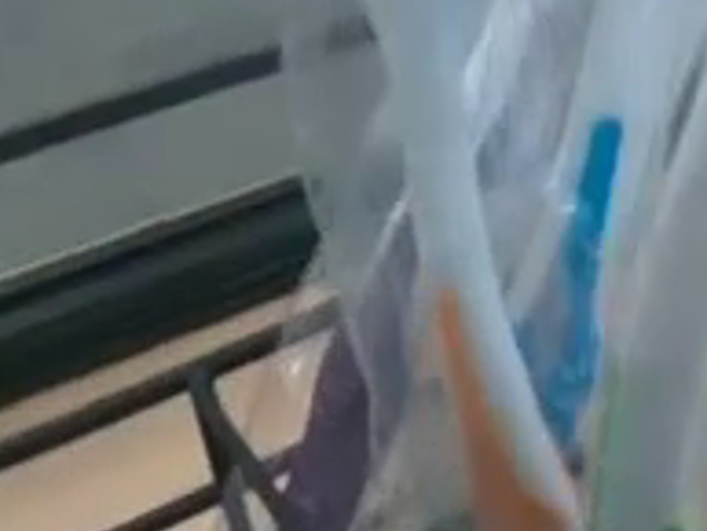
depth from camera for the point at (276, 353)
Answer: 11.2 inches
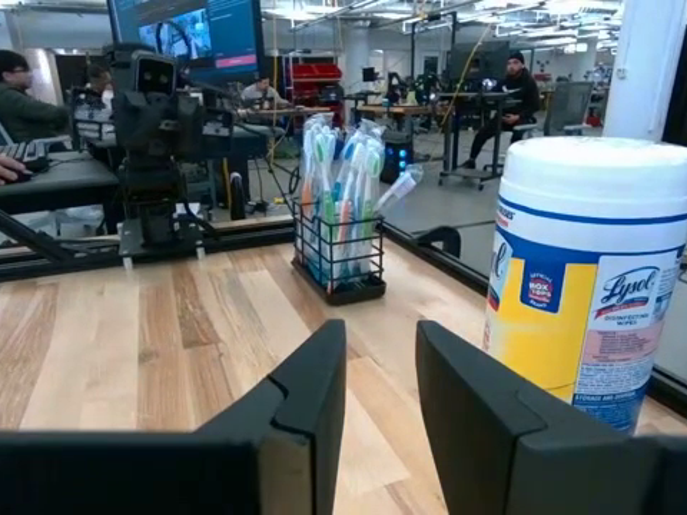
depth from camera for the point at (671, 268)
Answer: 10.1 inches
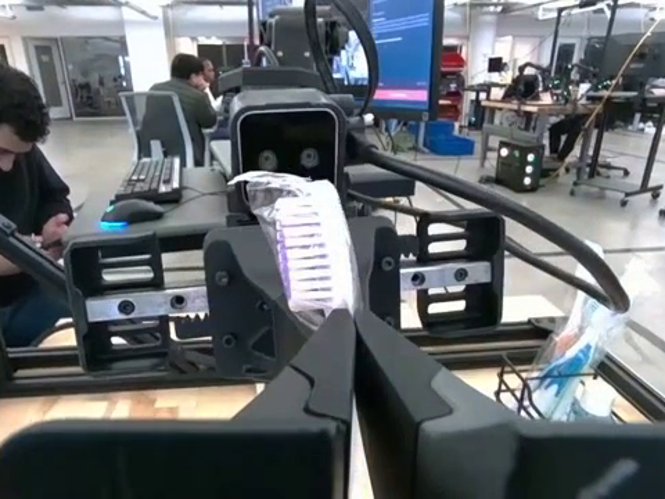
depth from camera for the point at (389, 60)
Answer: 32.5 inches
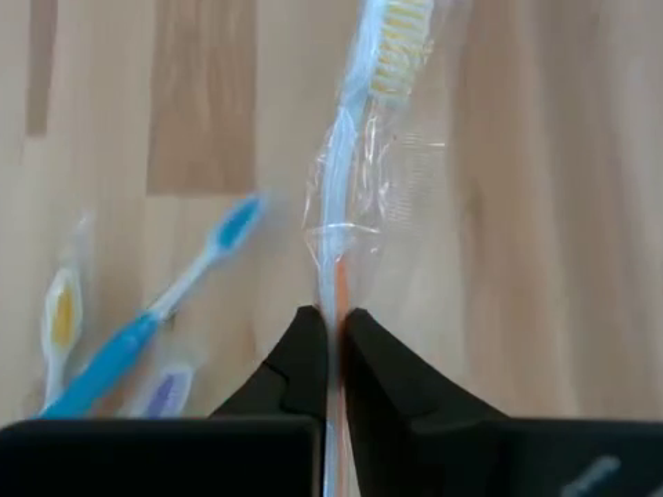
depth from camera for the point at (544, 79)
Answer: 8.7 inches
